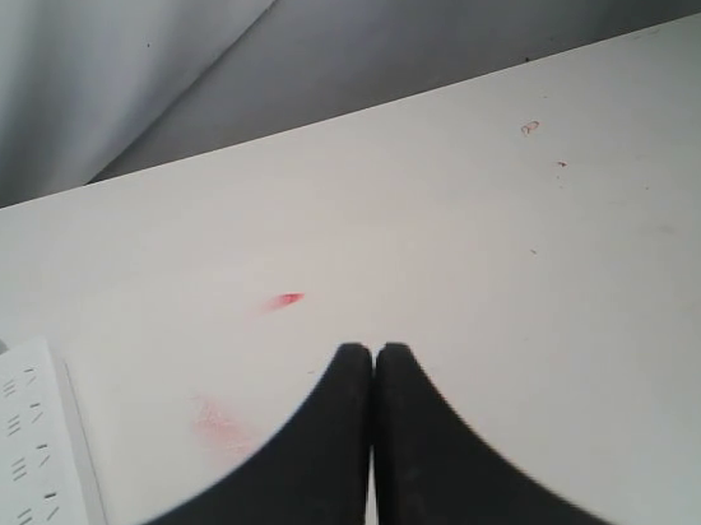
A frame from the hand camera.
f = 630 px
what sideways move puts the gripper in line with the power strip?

6.9 inches to the left

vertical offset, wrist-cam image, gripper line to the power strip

7.0 inches down

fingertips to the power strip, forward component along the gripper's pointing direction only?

6.4 inches

